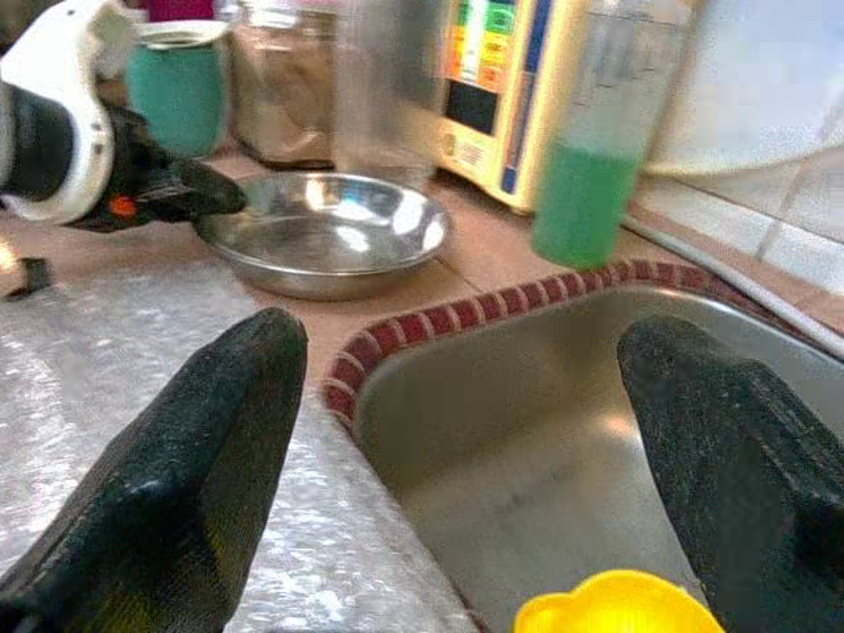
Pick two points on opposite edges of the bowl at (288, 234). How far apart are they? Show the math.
Actual size ≈ 14.5 cm
Opposite edges: (198, 232), (444, 240)
Apparent size = √((444 - 198)² + (240 - 232)²) = 246 px
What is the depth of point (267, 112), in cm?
45.2
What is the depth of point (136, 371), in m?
0.211
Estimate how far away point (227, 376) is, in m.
0.072
